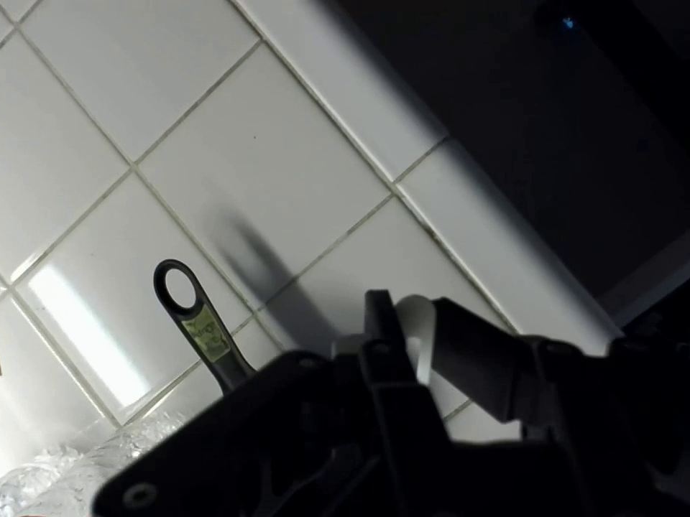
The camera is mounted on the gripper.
### Compared to the spot at x=479, y=266, how much farther from the lens is the spot at x=619, y=128?
81.4 cm

